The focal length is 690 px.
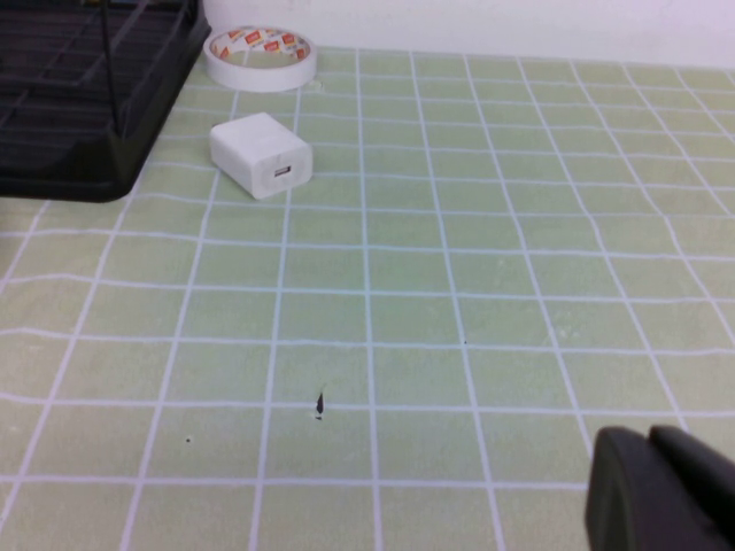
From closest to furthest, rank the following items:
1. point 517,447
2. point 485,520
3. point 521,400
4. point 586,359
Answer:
1. point 485,520
2. point 517,447
3. point 521,400
4. point 586,359

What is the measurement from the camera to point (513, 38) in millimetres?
659

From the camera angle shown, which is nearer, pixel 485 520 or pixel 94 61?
pixel 485 520

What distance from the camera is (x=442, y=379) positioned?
34.4 cm

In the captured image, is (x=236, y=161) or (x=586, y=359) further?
(x=236, y=161)

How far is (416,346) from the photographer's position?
14.18 inches

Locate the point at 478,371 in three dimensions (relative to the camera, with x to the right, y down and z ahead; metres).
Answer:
(0.057, 0.040, 0.350)

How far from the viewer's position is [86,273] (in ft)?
1.263

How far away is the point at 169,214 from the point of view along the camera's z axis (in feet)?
1.421

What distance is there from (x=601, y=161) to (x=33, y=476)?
42.6cm

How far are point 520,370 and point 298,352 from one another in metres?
0.113

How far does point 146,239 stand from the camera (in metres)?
0.412

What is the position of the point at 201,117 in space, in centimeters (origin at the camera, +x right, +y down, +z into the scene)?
(-12.4, -13.2, 53.0)

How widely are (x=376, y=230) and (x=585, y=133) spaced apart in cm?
22.2

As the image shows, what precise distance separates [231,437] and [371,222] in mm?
184

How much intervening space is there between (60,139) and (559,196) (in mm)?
323

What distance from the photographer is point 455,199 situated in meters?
0.470

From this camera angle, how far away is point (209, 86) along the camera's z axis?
0.572 metres

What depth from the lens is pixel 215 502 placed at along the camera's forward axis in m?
0.286

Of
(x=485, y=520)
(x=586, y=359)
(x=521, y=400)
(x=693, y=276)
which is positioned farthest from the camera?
(x=693, y=276)

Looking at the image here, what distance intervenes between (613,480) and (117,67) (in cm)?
51.2

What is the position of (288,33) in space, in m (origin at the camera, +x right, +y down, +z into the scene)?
(-0.069, -0.232, 0.630)

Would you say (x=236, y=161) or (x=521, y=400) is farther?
(x=236, y=161)
